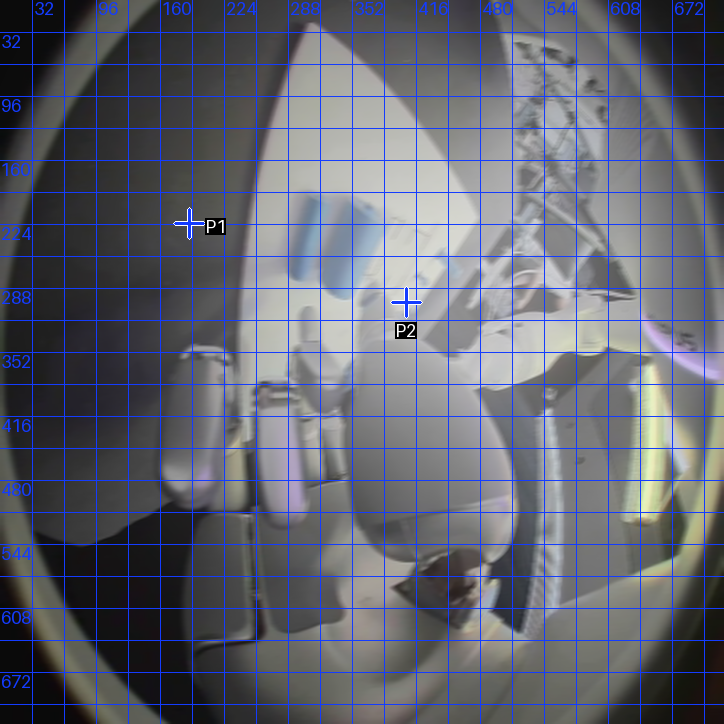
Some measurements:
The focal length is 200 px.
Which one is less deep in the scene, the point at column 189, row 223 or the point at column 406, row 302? The point at column 189, row 223
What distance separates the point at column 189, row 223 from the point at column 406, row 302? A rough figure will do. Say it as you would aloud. Three hundred thirty millimetres
